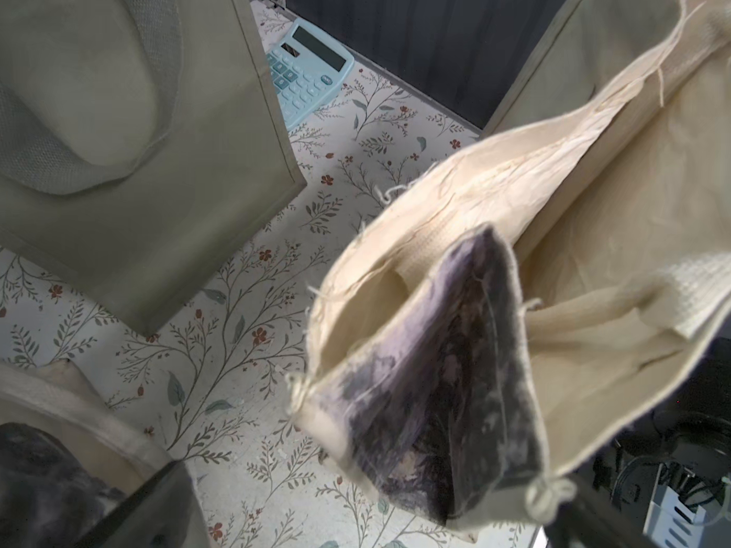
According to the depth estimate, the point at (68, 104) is 22cm from the camera.
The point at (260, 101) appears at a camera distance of 34cm.
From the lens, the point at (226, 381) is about 35cm away.
